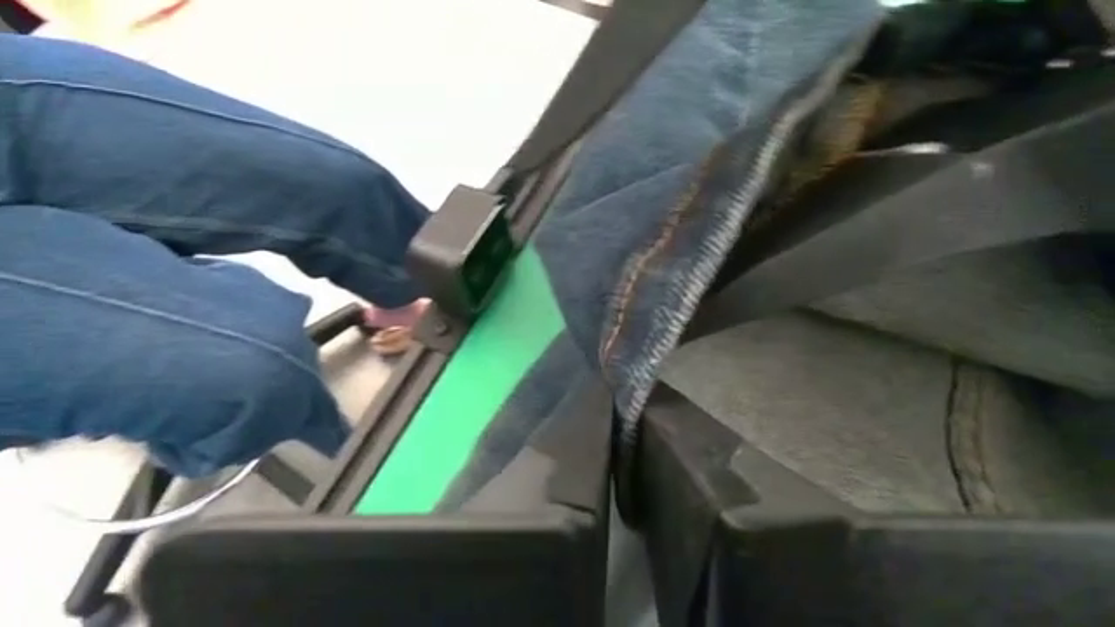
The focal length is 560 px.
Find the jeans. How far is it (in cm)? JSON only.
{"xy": [161, 354], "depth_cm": 46.5}
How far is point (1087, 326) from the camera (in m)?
0.159
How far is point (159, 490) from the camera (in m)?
0.925
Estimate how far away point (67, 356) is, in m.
0.447
